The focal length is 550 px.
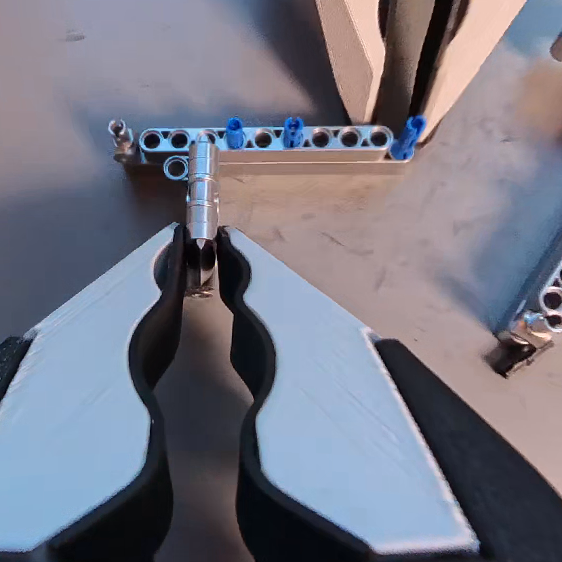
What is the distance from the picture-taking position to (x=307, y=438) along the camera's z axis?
0.257 feet

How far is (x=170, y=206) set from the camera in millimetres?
167

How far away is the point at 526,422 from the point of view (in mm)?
158

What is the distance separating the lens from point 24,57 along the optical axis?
17.5cm

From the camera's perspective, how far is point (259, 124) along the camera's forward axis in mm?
174

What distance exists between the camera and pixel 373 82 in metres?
0.15

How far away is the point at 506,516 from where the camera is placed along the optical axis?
7.2 centimetres

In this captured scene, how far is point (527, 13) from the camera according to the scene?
7.34 inches
